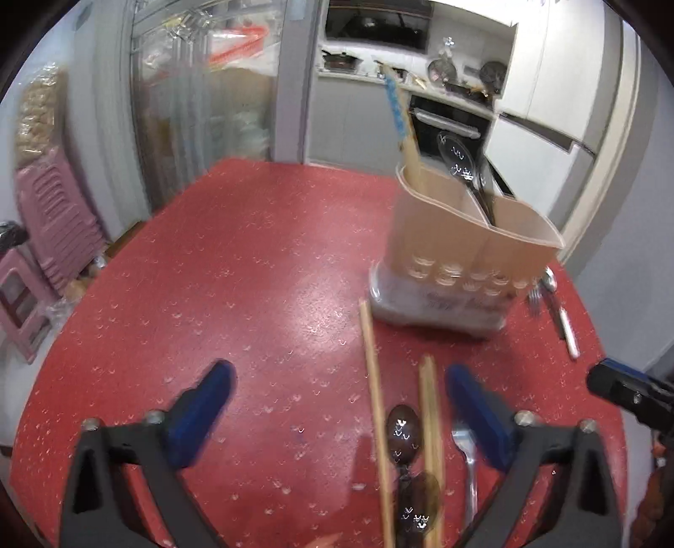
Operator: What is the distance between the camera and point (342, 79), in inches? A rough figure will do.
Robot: roughly 57 inches
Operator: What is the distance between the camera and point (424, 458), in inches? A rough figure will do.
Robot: roughly 7 inches
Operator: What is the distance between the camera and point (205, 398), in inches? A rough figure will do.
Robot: roughly 3 inches
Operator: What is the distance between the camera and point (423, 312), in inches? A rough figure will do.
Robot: roughly 11 inches
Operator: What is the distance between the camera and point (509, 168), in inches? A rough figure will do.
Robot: roughly 30 inches
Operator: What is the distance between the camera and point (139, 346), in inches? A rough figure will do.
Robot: roughly 9 inches
